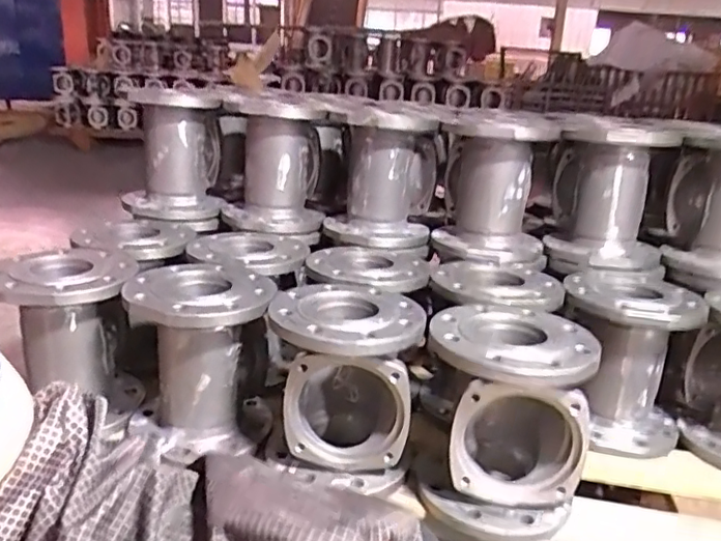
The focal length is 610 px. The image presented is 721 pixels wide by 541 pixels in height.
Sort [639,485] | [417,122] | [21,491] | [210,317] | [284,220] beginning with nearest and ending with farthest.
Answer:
[21,491] < [210,317] < [639,485] < [417,122] < [284,220]

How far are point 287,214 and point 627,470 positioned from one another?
0.682 meters

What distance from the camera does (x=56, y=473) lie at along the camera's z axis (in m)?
0.263

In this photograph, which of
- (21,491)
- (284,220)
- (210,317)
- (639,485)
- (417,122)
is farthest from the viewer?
(284,220)

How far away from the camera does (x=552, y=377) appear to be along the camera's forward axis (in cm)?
63.5

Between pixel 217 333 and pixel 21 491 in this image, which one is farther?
pixel 217 333

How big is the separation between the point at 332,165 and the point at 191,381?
603 millimetres

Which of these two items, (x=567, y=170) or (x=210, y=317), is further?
(x=567, y=170)

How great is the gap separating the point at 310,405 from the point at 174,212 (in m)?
0.475

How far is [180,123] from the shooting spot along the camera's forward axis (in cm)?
106.0

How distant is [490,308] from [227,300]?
1.103 feet

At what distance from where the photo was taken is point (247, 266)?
2.905 feet

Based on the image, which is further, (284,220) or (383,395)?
(284,220)

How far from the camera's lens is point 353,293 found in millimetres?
824

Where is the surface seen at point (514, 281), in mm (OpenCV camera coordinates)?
(231, 16, 917)

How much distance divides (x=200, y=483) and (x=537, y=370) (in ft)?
1.439

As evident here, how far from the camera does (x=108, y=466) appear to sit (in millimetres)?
271

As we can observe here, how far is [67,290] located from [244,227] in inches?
14.44

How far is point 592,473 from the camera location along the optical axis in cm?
85.8

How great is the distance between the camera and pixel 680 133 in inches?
36.45

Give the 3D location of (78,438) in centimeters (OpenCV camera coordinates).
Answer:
(-12.8, 7.6, 27.6)

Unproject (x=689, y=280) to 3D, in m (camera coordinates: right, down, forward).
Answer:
(0.499, 0.015, 0.925)

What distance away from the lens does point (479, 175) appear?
1.015m
